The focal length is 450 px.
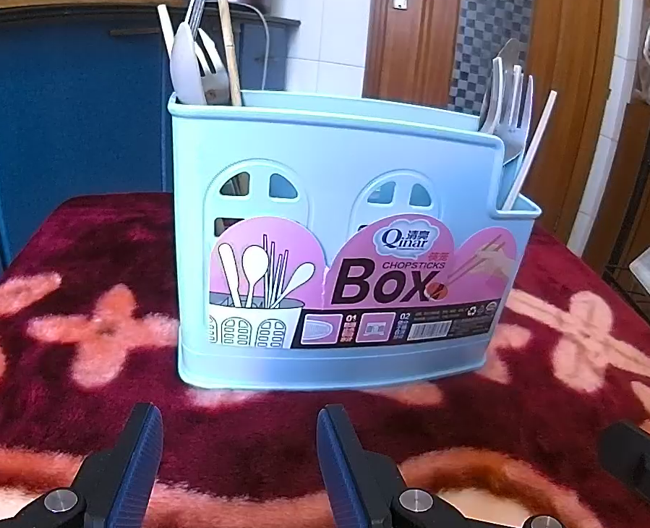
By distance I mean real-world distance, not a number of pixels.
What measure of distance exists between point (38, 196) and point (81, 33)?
0.300 meters

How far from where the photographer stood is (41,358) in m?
0.211

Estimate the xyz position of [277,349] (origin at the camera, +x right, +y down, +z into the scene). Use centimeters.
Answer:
(-2.3, 4.2, 21.7)

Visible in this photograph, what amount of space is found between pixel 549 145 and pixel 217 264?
5.059 feet

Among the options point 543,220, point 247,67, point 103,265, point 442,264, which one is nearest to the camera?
point 442,264

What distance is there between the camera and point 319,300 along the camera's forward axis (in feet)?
0.677

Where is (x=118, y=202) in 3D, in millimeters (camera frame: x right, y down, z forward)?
(-207, -65, 417)

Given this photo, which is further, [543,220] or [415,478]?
[543,220]

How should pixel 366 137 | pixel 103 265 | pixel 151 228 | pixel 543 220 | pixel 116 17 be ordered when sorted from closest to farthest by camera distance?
pixel 366 137 < pixel 103 265 < pixel 151 228 < pixel 116 17 < pixel 543 220

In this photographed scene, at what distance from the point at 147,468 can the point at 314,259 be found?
0.120 metres

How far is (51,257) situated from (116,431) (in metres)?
0.201

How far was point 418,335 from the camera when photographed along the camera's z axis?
236mm

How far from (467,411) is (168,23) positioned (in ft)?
0.826

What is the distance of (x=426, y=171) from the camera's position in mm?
188

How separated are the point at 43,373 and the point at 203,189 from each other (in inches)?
5.36

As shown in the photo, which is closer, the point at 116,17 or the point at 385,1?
the point at 116,17

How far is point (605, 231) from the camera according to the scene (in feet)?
4.103

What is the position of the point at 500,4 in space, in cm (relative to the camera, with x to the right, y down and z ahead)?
(62.9, -86.9, 124.6)

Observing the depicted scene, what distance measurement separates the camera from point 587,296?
38.0 centimetres

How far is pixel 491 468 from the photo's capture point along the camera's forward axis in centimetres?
18.8

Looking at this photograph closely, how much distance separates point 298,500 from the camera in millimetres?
162

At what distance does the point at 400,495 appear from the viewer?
3.06 inches

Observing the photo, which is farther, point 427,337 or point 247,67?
point 247,67
